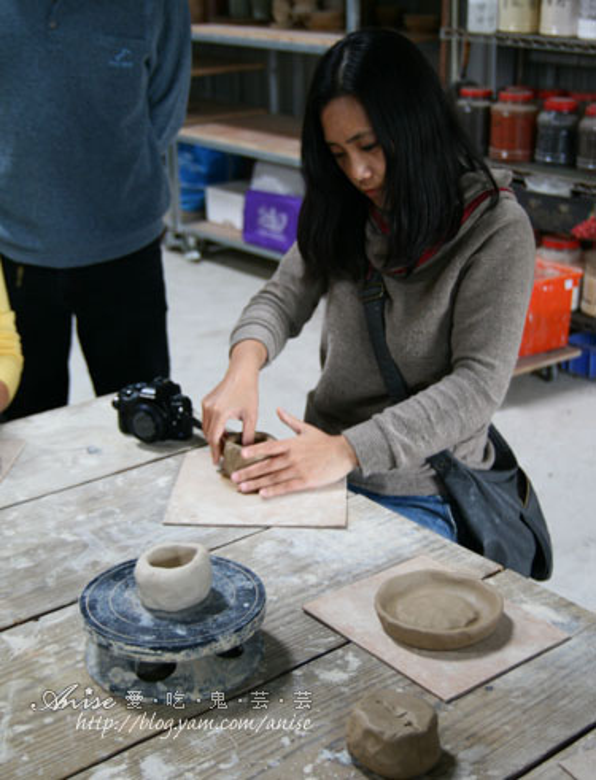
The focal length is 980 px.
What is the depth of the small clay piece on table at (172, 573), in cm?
93.4
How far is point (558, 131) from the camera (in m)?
3.193
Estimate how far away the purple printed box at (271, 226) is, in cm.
414.1
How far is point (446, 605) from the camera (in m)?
1.012
